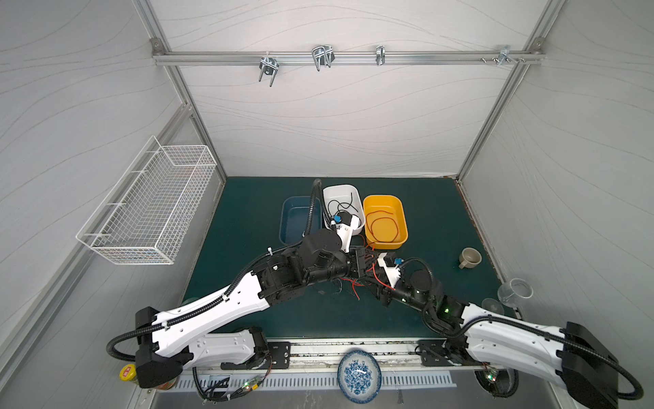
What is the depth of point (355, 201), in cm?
112.4
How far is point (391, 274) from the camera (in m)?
0.679
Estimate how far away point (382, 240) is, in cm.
101.2
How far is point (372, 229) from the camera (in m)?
1.043
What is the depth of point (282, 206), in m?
1.043
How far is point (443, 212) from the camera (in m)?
1.110
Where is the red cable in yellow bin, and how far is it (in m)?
(370, 227), 1.050 m
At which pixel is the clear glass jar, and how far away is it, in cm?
(508, 295), 72.2 cm
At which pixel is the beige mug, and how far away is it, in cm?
(469, 257), 95.5 cm
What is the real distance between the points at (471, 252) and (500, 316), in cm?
42.1
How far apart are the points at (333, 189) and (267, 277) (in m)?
0.677
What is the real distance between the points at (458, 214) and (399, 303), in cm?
60.0
